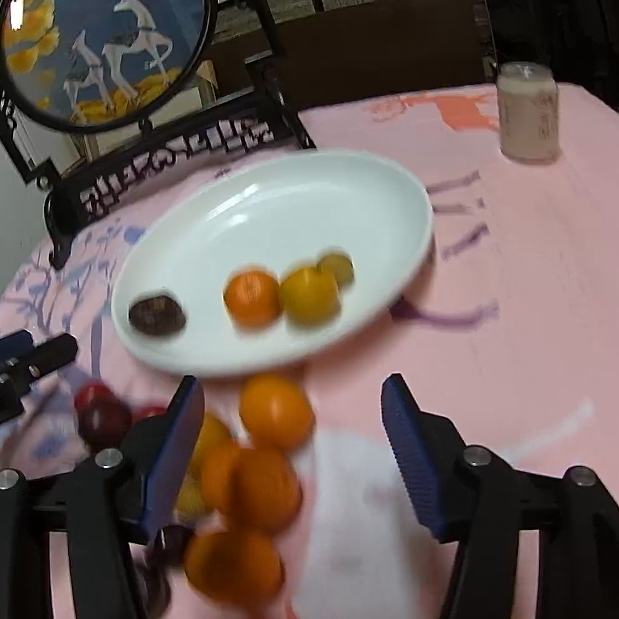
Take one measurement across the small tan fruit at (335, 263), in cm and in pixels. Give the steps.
Actual size: about 2.5 cm
Opposite edges: (326, 253), (353, 281)
Size in the image = sqrt((353 - 326)^2 + (281 - 253)^2) = 39 px
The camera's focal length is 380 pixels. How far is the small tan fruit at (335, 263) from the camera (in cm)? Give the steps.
Distance = focal length * actual size / size in the image = 380 * 2.5 / 39 = 24.4 cm
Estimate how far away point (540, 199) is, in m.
0.266
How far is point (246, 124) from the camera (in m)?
0.475
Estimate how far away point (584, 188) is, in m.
0.257
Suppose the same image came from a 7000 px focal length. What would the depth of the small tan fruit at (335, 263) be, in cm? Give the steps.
Distance = focal length * actual size / size in the image = 7000 * 2.5 / 39 = 448.7 cm
